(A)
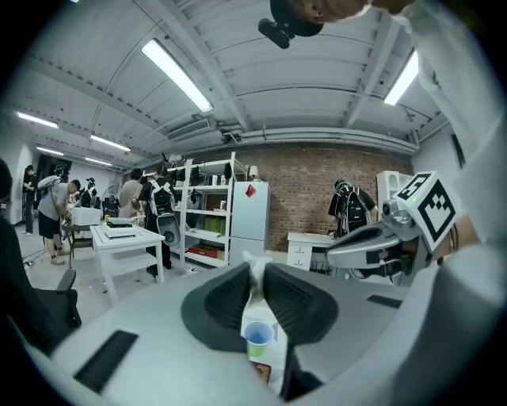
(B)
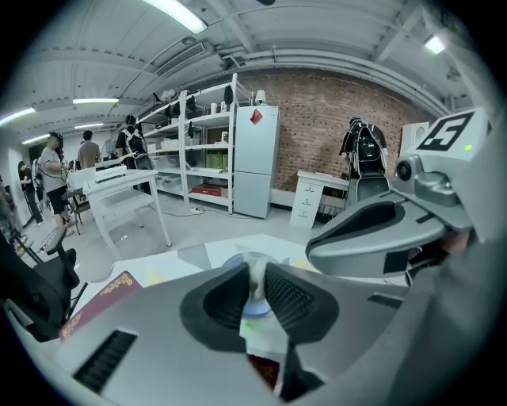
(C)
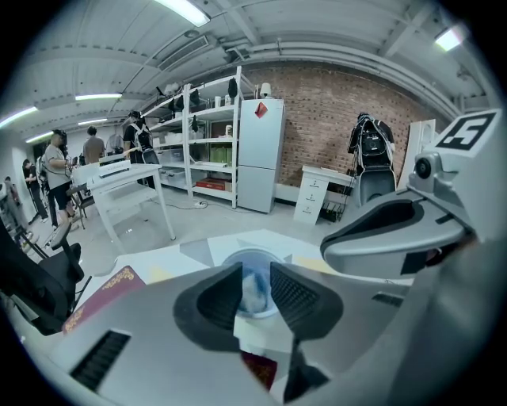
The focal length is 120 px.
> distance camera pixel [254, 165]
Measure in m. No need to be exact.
Roughly 1.5 meters
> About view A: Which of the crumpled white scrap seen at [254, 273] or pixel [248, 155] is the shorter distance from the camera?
The crumpled white scrap seen at [254, 273]
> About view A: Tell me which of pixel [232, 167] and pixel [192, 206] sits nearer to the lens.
Pixel [232, 167]
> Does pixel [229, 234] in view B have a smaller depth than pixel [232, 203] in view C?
Yes
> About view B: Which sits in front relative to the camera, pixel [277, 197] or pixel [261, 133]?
Pixel [261, 133]
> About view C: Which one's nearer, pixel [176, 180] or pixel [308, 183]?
Pixel [308, 183]
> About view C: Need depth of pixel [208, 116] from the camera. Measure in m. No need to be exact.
Roughly 1.6 meters
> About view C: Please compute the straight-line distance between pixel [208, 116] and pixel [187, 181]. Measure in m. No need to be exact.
Roughly 1.2 meters
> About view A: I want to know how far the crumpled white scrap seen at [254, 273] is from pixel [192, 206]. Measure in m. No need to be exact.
Roughly 2.8 meters
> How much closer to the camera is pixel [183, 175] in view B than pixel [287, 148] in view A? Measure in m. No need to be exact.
0.3 meters
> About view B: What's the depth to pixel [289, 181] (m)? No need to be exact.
Roughly 2.0 meters
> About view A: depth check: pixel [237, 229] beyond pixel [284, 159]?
No
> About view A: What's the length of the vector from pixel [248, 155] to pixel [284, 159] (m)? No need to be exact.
Roughly 0.8 meters
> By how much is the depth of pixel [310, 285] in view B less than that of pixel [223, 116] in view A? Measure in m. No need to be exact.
2.0 meters
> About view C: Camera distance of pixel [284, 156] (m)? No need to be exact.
Roughly 1.9 meters
